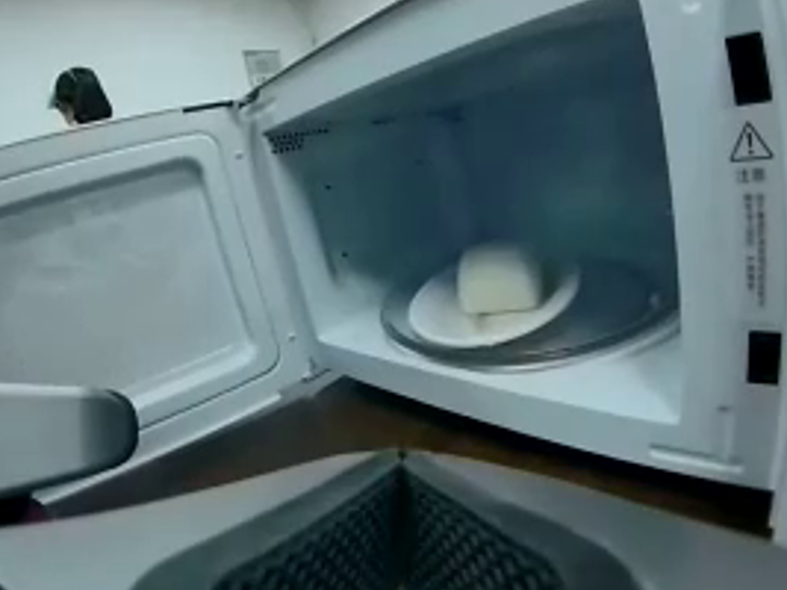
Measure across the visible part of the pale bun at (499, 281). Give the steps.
Actual size ≈ 5.9 cm
Edges: (458, 281), (540, 281)
Size in pixels = 540 − 458 = 82 px
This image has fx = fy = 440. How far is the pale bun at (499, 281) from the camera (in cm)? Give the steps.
Depth = focal length × actual size / size in pixels = 440 × 5.9 / 82 = 31.7 cm
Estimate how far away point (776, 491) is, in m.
0.125
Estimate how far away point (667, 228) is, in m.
0.404
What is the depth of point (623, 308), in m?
0.293
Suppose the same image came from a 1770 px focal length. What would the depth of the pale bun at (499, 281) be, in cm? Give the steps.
Depth = focal length × actual size / size in pixels = 1770 × 5.9 / 82 = 127.4 cm
